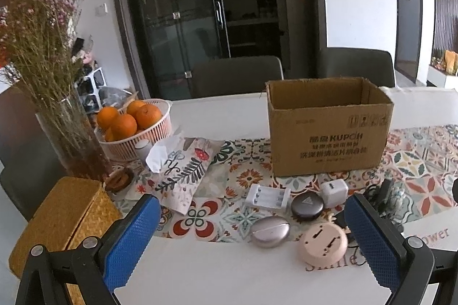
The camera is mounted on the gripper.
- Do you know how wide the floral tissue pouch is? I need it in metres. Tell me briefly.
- The real-world width of the floral tissue pouch is close to 0.080 metres.
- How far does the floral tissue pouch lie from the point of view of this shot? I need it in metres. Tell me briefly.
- The floral tissue pouch lies at roughly 0.416 metres from the camera.
